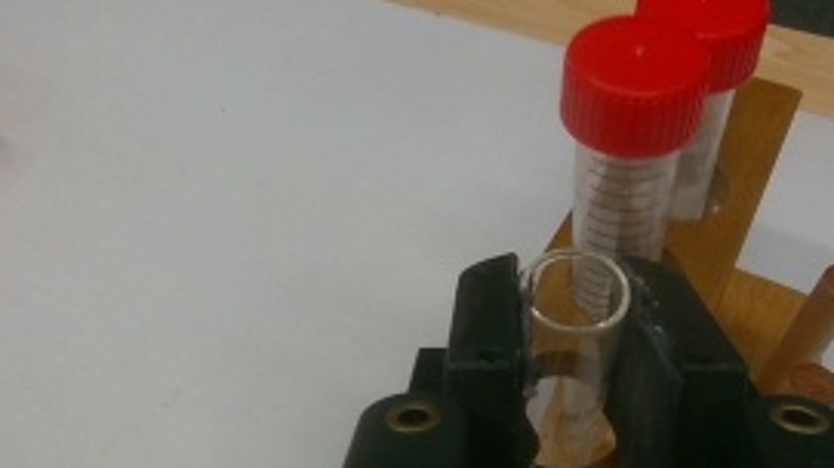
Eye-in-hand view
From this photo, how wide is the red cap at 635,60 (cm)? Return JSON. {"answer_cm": 1.9}
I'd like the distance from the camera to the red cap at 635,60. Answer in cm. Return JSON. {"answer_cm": 9.3}
